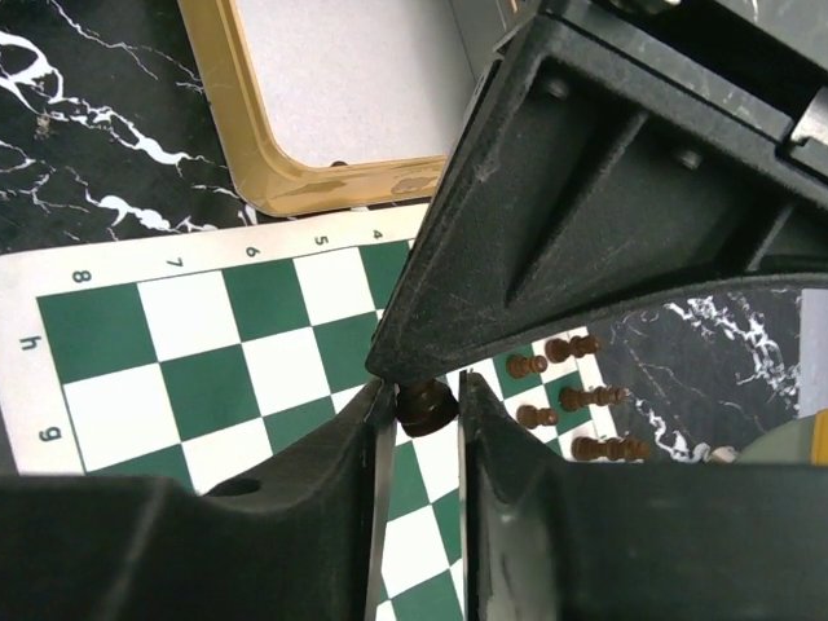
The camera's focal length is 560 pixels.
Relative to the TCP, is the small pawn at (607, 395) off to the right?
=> Yep.
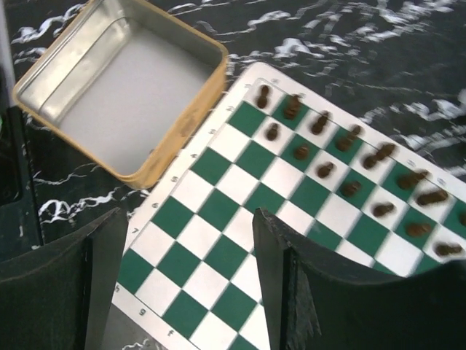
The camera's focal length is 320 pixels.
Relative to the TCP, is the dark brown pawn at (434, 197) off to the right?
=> Yep.
